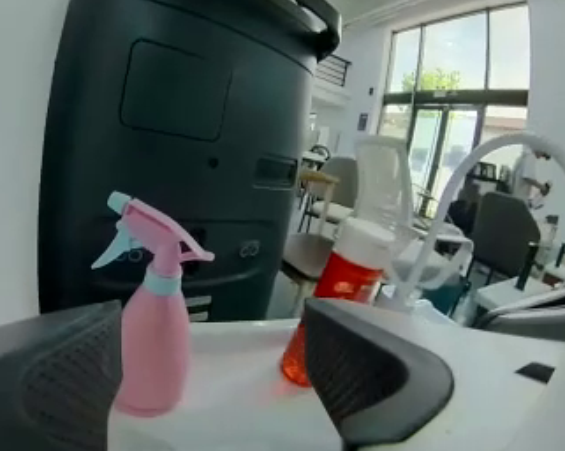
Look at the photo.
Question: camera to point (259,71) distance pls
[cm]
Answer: Roughly 39.8 centimeters from the viewpoint.

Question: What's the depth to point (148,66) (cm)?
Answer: 27.9 centimeters, roughly.

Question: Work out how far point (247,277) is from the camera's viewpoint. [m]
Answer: 0.558 meters.

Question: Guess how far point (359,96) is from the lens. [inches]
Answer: Close to 251.1 inches.

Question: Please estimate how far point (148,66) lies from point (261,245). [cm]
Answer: It comes to 39.4 centimeters.

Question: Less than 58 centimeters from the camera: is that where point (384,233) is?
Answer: yep

